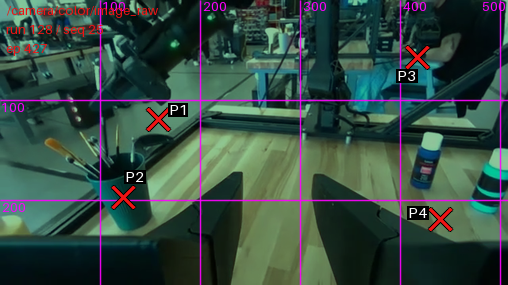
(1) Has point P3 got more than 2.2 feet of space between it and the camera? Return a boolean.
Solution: True
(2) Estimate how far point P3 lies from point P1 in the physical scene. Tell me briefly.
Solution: I'd say 9 feet.
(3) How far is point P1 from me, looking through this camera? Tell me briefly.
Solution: I'd say 10 feet.
